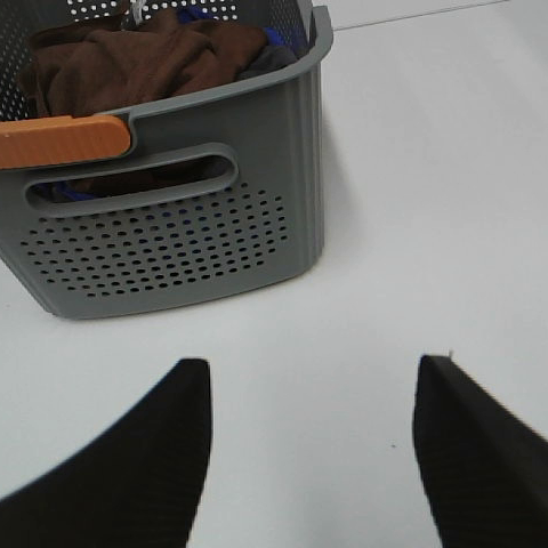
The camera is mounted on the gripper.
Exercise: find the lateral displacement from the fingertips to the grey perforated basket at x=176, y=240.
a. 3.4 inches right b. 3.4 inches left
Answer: b
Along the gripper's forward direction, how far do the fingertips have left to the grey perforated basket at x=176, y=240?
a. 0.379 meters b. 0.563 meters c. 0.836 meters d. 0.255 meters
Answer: d
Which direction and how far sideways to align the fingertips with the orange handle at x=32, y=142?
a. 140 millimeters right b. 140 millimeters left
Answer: b
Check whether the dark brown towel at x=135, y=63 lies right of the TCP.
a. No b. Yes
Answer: a
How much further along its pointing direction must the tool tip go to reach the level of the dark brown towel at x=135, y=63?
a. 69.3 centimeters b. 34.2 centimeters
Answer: b
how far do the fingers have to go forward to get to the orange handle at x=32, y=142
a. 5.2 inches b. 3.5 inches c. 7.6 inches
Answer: c
